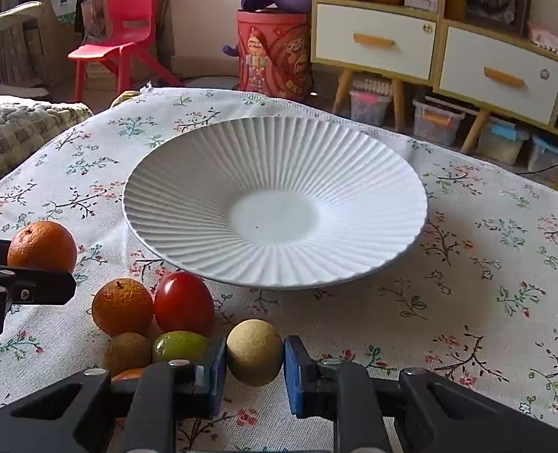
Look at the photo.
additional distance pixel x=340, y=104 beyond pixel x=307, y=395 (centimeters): 114
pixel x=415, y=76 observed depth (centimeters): 104
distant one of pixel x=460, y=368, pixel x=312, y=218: pixel x=312, y=218
